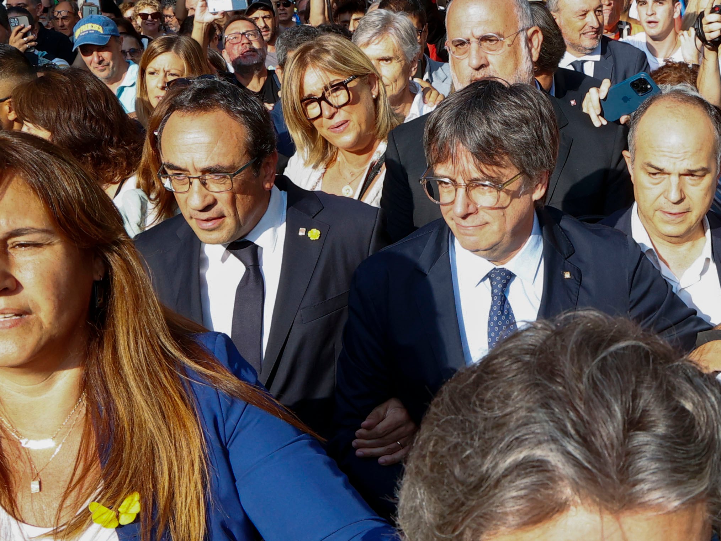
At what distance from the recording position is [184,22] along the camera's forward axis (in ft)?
36.5

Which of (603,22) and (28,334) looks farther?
(603,22)

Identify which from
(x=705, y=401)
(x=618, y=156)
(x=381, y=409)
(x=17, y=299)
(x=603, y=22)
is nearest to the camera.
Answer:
(x=705, y=401)

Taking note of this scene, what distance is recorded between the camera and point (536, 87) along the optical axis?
3.85 meters

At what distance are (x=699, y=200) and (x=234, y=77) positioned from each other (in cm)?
431

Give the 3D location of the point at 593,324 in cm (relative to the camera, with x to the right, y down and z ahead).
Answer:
(35, 8, 169)

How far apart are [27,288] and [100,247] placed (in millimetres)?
192

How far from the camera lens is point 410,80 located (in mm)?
5863

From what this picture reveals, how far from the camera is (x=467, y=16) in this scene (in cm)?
499

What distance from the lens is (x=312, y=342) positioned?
3.60 meters

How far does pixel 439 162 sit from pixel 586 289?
582 millimetres

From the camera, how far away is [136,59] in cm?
977

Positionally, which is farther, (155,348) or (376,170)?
(376,170)

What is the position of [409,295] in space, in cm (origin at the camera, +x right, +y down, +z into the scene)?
(14, 8, 327)

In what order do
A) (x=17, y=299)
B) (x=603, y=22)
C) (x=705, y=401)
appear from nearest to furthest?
(x=705, y=401)
(x=17, y=299)
(x=603, y=22)

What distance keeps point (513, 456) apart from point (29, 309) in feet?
3.22

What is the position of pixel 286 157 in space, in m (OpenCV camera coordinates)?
(-0.36, -0.56, 5.55)

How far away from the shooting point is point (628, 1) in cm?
1044

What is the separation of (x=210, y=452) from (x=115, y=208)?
554 mm

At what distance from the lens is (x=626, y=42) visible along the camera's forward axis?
796cm

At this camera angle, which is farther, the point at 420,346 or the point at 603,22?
the point at 603,22

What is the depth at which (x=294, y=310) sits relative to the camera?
3.60m

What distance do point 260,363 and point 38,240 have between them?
155cm
